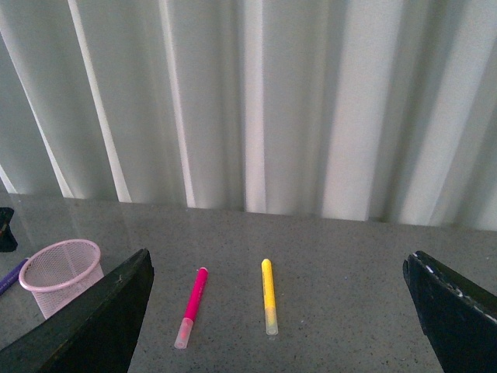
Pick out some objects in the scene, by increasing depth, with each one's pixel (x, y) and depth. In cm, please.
pink mesh basket: [57, 274]; 40.5 cm
pink marker: [190, 313]; 42.3 cm
yellow marker: [269, 301]; 43.2 cm
purple marker: [12, 277]; 49.7 cm

